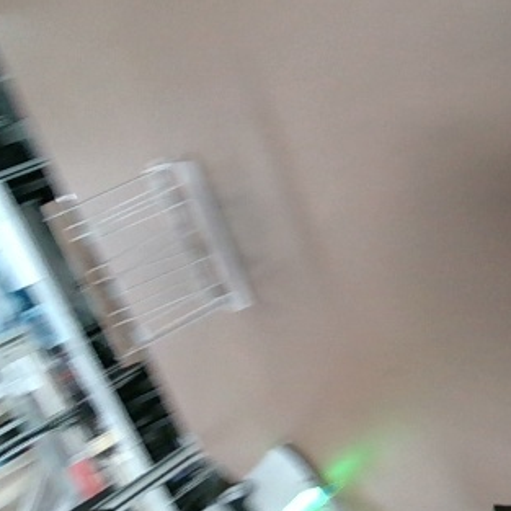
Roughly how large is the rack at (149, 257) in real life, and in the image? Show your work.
Real size ≈ 22.9 cm
Opposite edges: (119, 185), (185, 323)
Size in the image = √((185 - 119)² + (323 - 185)²) = 153 px
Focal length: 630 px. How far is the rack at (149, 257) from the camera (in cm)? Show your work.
Depth = focal length × real size / size in the image = 630 × 22.9 / 153 = 94.3 cm
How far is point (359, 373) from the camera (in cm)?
76.5
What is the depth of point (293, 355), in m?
0.895
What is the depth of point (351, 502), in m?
0.980
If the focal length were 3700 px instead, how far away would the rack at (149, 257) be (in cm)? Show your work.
Depth = focal length × real size / size in the image = 3700 × 22.9 / 153 = 553.8 cm
